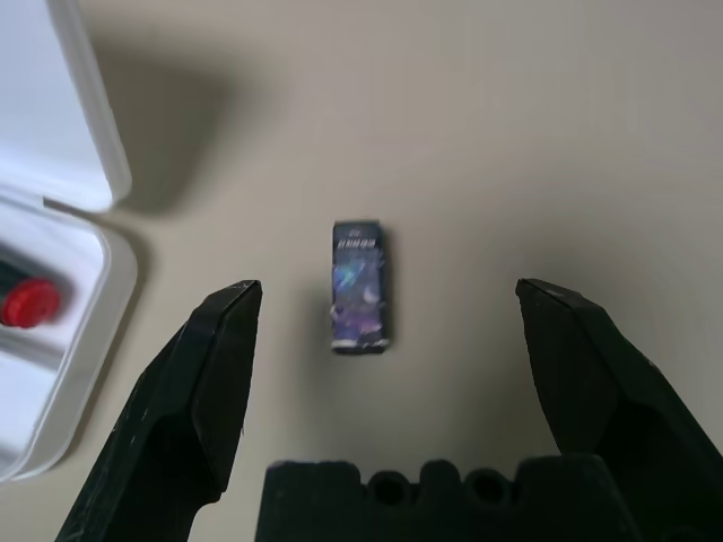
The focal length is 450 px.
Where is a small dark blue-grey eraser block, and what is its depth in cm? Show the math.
Pixel: (362, 286)
Edges: (360, 220), (360, 353)
Size in pixels = 353 - 220 = 133 px
True size ≈ 4.4 cm
Depth = focal length · true size / size in pixels = 450 · 4.4 / 133 = 14.9 cm
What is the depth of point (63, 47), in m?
0.11
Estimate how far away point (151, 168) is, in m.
0.17
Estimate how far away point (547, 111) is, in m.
0.16
